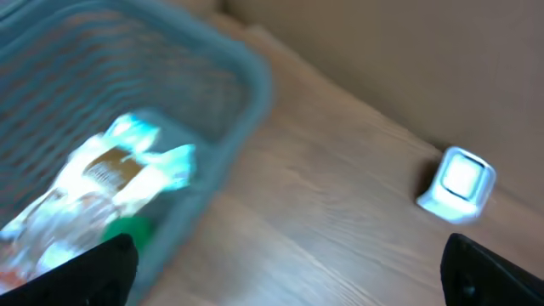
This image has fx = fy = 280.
> What's nearer the camera in this picture, the spot at pixel x=321, y=46 or the spot at pixel x=371, y=286?
The spot at pixel x=371, y=286
> Depth reading at the spot at pixel x=525, y=152 in inches?
21.2 inches
> how far the spot at pixel x=321, y=46 from the spot at pixel x=132, y=200
Use inches.
21.0 inches
> closest to cam between the spot at pixel x=464, y=232 and the spot at pixel x=235, y=138?
The spot at pixel x=235, y=138
> Work out how far the spot at pixel x=464, y=232 is from the spot at pixel x=235, y=138. Use inches.
22.5 inches
